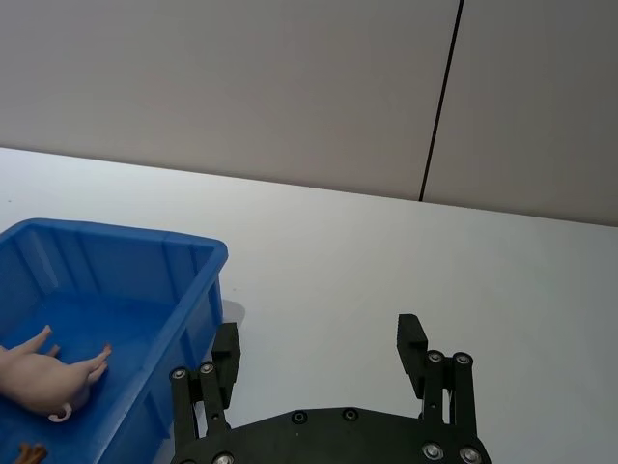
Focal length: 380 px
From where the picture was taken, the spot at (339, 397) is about 268 mm away.
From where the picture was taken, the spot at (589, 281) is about 372 mm away.
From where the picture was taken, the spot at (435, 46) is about 404 mm away.
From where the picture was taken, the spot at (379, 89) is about 438 mm away.
